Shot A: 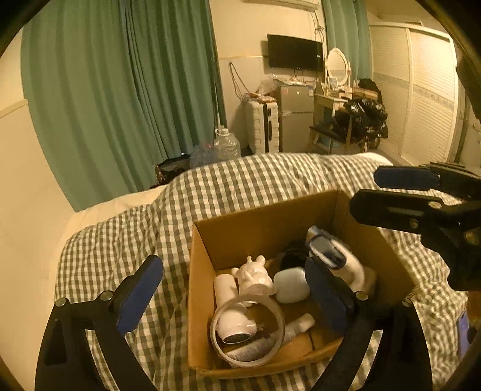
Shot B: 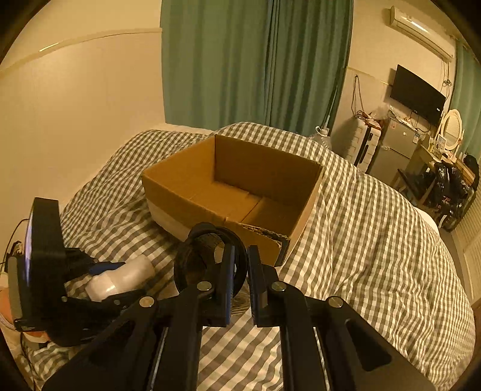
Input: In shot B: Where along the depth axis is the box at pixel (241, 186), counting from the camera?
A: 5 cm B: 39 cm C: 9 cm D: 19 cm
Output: B
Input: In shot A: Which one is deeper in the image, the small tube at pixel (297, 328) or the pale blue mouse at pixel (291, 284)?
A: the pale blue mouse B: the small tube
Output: A
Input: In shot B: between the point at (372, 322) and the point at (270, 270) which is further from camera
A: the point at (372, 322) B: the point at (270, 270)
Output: A
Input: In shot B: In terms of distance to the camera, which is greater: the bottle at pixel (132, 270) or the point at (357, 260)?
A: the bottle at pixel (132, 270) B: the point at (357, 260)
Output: B
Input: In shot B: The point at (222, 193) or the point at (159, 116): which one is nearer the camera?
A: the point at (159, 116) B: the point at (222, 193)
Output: B
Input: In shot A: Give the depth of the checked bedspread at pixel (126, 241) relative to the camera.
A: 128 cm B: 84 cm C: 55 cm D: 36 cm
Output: D
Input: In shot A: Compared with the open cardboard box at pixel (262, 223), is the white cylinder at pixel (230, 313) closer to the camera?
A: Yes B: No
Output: A
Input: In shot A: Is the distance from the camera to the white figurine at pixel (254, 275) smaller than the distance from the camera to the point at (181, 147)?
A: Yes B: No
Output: A
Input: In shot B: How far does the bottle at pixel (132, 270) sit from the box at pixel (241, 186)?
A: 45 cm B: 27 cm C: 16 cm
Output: B
